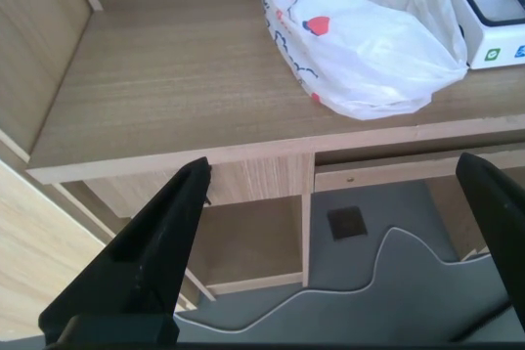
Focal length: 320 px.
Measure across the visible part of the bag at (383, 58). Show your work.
True size ~ 22.1 cm
Endpoints: (285, 58), (466, 58)
Apparent size = 466 - 285 = 181 px
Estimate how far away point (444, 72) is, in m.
0.34
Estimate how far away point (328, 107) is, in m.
0.38
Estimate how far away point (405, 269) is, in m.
1.00
